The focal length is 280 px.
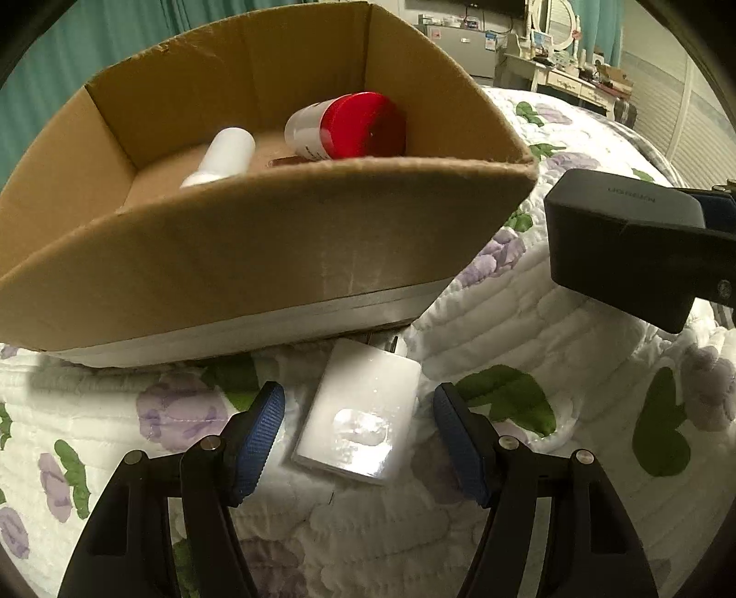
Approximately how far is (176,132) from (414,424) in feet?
0.860

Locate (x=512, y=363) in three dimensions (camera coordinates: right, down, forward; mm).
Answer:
(67, 21, 108)

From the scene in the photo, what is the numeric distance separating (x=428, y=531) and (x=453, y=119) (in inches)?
5.66

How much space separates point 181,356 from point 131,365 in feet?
0.104

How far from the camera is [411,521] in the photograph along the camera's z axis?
0.283 feet

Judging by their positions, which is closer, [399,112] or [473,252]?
[473,252]

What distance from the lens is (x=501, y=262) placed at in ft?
0.444

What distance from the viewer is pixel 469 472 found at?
0.236ft

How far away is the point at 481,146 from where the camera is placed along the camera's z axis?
0.059m

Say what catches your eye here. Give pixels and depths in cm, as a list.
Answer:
- white bottle [221, 156]: 13.6 cm
- red-capped bottle [350, 124]: 9.5 cm
- cardboard box [258, 257]: 5.1 cm
- white charger [364, 414]: 10.1 cm

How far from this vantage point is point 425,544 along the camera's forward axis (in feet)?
0.265

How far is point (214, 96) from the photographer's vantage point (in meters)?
0.143

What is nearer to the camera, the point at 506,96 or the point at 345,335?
the point at 345,335

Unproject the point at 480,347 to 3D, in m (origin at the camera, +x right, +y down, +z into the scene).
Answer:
(0.055, 0.014, 0.117)

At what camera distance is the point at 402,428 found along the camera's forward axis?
0.332ft

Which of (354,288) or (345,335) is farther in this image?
(345,335)

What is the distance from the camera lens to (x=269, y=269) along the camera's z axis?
0.186 ft
